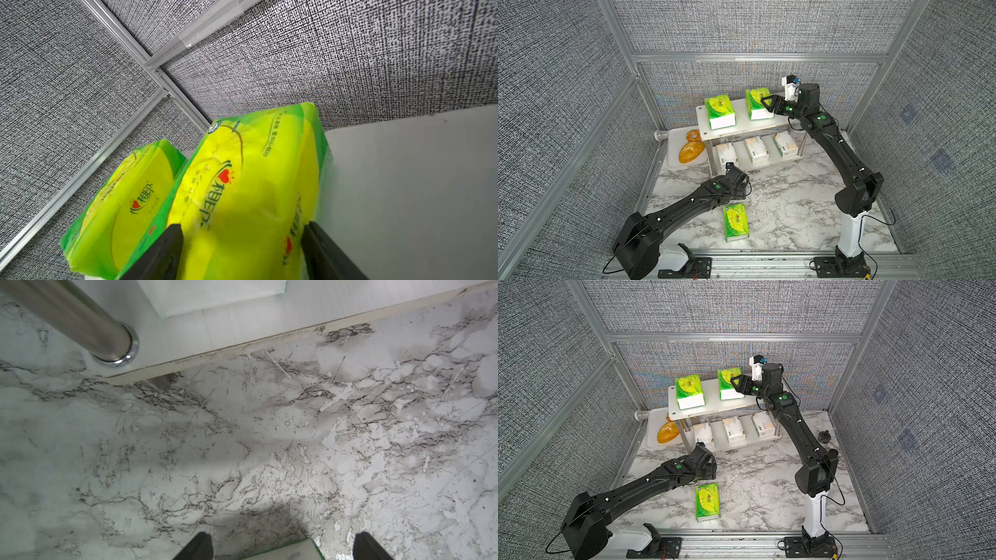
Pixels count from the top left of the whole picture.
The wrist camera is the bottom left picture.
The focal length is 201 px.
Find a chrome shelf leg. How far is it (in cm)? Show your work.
Location: (63, 304)
Endpoints: (45, 321), (73, 283)
Apparent span = sqrt((73 - 45)^2 + (321 - 283)^2) = 47 px
Real span: about 2.0 cm
Depth = focal length * real span / apparent span = 201 * 2.0 / 47 = 8.6 cm
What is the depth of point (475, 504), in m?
0.228
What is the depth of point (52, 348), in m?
0.186
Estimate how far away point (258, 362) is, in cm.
21.0
